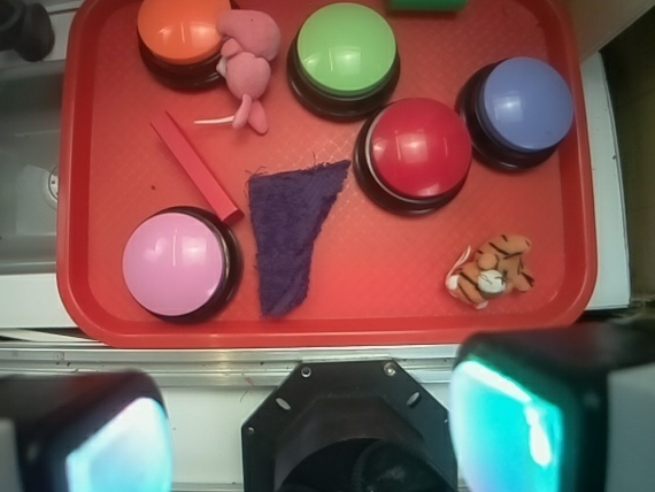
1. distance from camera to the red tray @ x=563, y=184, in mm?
Close to 306 mm.
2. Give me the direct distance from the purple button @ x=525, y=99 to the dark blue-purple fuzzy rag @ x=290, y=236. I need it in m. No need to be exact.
~0.20 m
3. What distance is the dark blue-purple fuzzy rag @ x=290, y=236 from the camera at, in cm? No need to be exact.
About 27 cm from the camera.
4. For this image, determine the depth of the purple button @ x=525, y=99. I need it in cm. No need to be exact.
I'd say 28 cm.
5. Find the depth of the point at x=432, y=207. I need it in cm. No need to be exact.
Maybe 28 cm.
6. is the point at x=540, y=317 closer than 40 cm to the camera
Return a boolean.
true
